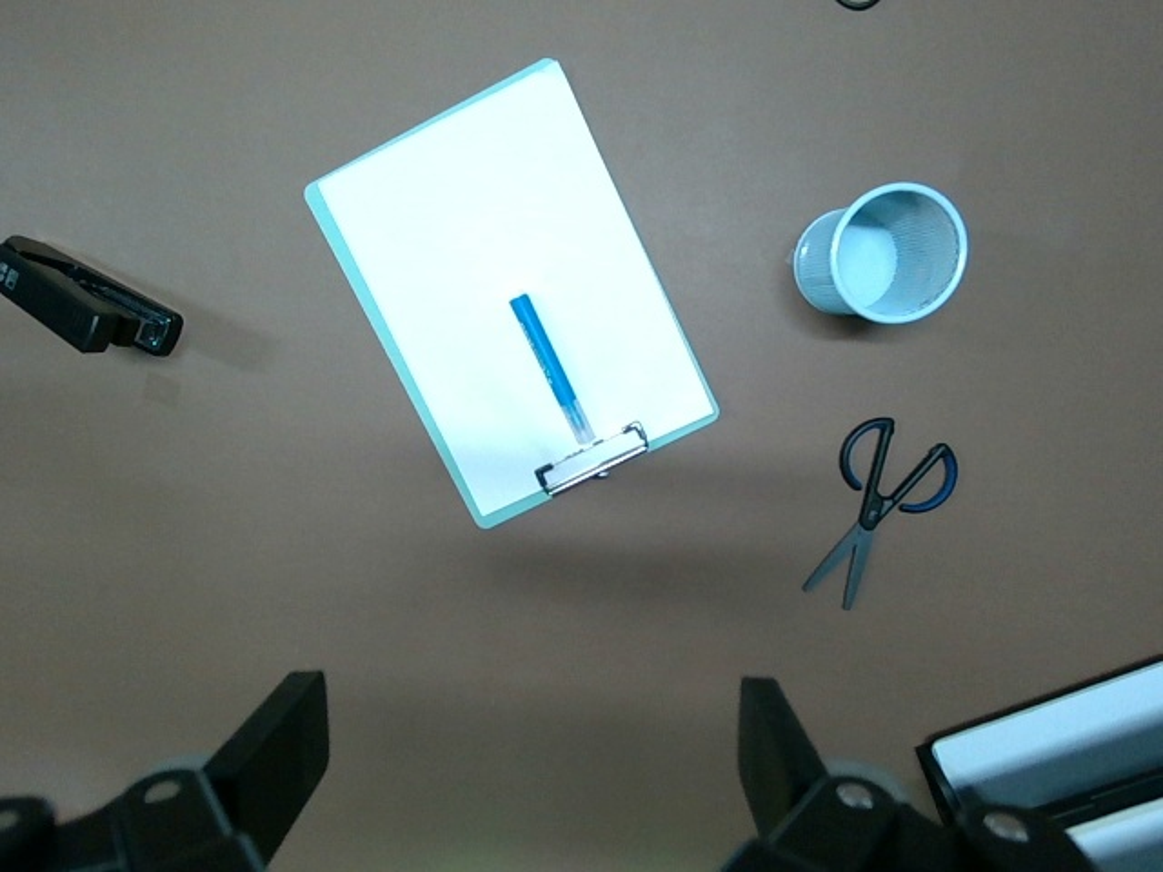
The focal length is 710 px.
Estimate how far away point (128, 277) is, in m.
0.57
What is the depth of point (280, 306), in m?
0.57
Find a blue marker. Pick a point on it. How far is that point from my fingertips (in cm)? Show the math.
Where the fingertips would meet: at (539, 695), depth ≈ 16.4 cm
Blue marker: at (522, 307), depth ≈ 55.2 cm
Forward = object depth − fingertip depth = 55.2 − 16.4 = 38.8 cm
Right of the fingertips ≈ -3.9 cm
Down from the fingertips ≈ -16.3 cm
Straight-line distance = √(forward² + right² + down²) = √(38.8² + (-3.9)² + (-16.3)²) = 42.3 cm
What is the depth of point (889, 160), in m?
0.54
